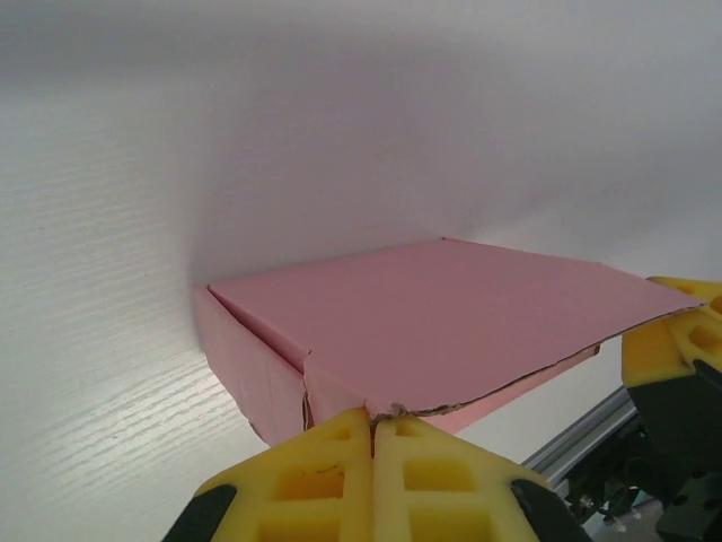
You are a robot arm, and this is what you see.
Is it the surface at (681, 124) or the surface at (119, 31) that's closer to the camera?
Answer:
the surface at (119, 31)
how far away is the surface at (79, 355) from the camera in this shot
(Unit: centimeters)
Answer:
about 18.1 centimetres
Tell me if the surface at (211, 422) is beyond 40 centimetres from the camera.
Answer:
no
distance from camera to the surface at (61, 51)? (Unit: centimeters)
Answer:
about 15.7 centimetres
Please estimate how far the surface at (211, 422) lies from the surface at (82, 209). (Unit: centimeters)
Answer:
about 11.5 centimetres
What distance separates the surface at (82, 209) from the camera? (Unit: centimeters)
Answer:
about 17.0 centimetres
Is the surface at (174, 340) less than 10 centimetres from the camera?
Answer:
no
